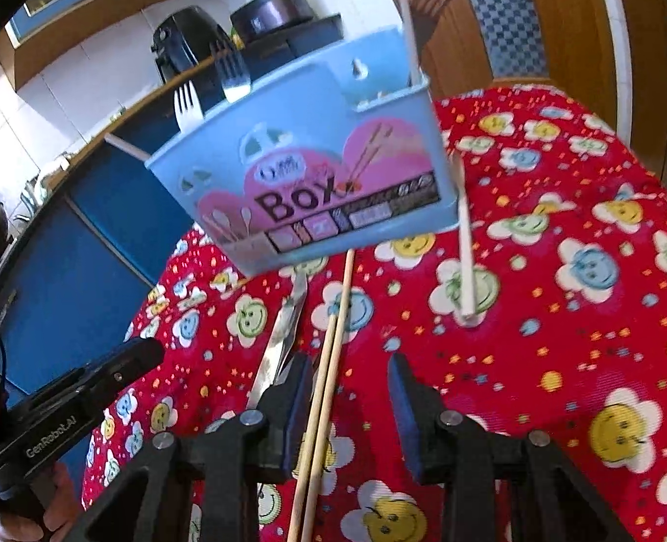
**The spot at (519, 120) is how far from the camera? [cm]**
24.6

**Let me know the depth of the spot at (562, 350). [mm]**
106

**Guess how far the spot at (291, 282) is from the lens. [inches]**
8.3

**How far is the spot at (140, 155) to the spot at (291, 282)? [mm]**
148

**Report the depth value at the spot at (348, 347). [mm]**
169

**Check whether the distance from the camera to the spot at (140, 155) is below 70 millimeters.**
nope

